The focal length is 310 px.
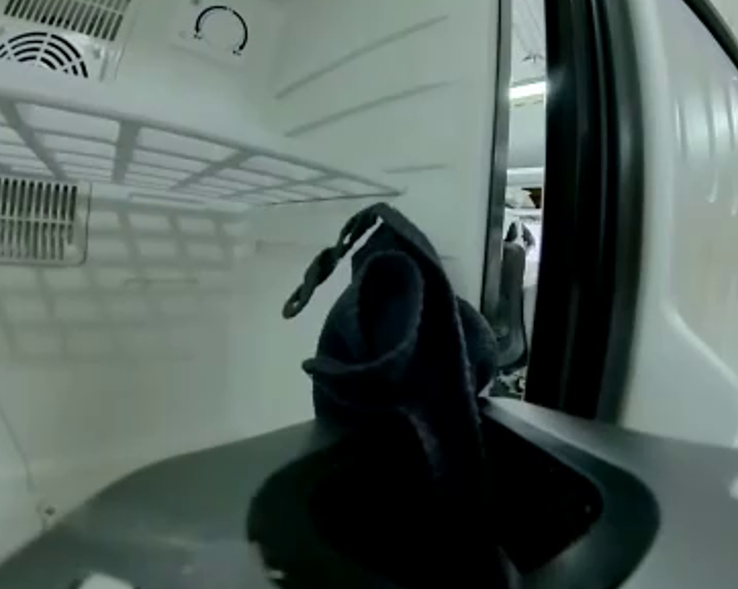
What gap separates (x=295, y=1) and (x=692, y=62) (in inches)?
12.86

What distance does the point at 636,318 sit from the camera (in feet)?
0.333

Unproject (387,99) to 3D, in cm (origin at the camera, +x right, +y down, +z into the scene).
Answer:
(0.6, -10.1, 14.1)

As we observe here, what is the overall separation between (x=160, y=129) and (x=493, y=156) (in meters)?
0.118

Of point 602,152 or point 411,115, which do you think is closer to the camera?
point 602,152

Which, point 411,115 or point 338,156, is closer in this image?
point 411,115

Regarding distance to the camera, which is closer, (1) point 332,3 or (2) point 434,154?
(2) point 434,154

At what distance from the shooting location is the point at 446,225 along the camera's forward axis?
4.91 inches

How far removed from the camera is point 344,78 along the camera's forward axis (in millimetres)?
164

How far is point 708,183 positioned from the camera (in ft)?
0.386

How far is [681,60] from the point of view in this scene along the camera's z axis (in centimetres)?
9.8

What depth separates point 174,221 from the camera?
22.0 centimetres

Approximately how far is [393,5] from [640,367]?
0.233 meters

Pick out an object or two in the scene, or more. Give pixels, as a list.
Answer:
- cloth (389, 346)

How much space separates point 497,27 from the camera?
0.102 meters

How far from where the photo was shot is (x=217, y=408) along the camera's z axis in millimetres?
262

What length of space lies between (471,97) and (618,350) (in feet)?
0.415

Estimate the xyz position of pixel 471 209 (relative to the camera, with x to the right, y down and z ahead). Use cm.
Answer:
(4.1, -3.4, 11.7)
